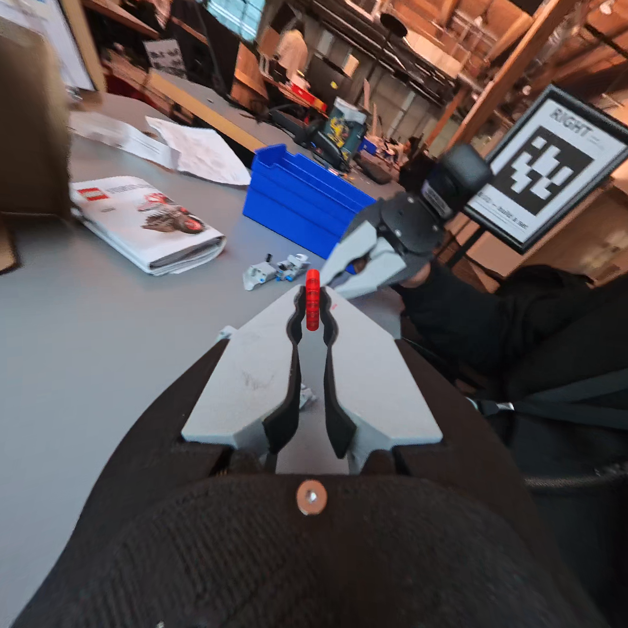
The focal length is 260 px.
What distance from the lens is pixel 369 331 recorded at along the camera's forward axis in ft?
0.32

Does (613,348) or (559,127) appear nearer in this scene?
(613,348)

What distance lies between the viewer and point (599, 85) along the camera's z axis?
354.7 centimetres

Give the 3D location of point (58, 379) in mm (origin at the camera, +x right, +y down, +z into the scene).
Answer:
(-160, 41, 165)

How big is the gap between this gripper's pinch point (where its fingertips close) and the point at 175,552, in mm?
124

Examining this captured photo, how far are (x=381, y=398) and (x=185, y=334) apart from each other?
206 millimetres

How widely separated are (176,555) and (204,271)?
0.29m

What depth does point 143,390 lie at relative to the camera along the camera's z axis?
184 mm

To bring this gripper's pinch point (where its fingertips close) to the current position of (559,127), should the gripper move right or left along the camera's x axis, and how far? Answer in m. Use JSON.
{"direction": "right", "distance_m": 0.576}

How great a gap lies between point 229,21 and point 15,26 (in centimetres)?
698.9

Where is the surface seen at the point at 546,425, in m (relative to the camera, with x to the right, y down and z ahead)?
(0.238, 0.114, 0.270)

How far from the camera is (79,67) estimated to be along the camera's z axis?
0.31 meters

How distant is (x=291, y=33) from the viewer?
343.5 cm

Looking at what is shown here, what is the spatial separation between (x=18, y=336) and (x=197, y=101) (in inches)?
26.92

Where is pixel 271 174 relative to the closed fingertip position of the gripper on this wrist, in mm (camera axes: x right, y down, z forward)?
(-65, -200, 253)

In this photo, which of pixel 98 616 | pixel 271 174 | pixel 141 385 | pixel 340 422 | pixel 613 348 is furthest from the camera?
pixel 271 174

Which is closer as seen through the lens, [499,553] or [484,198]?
[499,553]

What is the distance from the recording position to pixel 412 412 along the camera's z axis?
0.229 feet

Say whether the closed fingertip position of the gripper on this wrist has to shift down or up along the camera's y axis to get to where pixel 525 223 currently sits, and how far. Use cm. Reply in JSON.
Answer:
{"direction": "up", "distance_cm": 22.2}

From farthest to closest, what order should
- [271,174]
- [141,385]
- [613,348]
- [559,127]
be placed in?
[559,127] → [271,174] → [613,348] → [141,385]

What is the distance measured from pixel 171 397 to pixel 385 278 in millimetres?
235

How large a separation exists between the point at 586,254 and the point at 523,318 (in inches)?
229.42

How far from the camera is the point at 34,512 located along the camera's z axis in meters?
0.12

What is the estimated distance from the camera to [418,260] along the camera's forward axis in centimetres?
27.7

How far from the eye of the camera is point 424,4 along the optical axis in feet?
15.27

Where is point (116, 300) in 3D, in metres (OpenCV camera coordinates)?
(-0.167, -0.011, 0.223)
